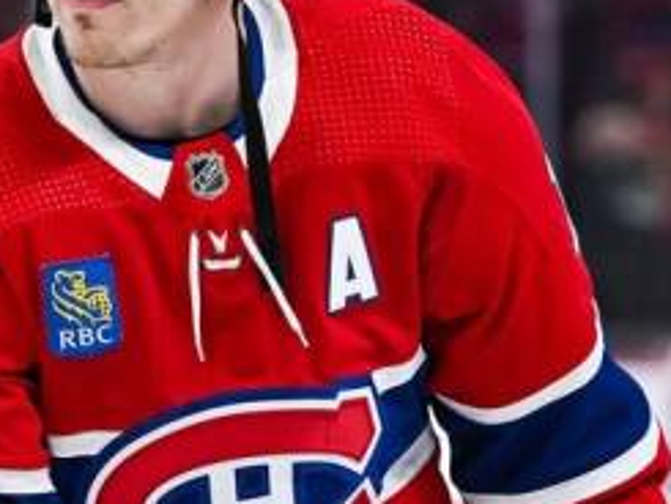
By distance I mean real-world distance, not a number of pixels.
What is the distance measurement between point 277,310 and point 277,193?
0.25 feet

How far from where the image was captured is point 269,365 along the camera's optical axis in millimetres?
4105

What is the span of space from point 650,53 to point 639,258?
0.54 m

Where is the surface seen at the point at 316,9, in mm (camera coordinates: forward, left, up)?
(4329, 13, 160)

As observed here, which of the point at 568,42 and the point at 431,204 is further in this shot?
the point at 568,42

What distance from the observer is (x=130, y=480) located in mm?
4131

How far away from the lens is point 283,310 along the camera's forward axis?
411cm

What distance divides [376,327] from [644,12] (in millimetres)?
13113

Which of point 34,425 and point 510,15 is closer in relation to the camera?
point 34,425

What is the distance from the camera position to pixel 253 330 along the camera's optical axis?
4.09m

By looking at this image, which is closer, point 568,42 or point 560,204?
point 560,204

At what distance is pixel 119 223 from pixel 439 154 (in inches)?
8.4

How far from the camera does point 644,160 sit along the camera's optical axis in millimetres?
17215

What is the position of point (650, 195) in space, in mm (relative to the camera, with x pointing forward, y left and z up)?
(17275, -826, 147)

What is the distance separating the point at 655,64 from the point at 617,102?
9.0 inches

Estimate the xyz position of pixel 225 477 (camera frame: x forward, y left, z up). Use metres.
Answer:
(4.10, 0.07, -0.14)

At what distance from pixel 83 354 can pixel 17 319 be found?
47 mm

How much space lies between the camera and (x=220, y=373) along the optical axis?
410 centimetres

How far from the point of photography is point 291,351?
411 cm

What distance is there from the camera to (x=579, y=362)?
14.0 feet

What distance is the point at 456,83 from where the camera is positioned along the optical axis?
4.24 meters
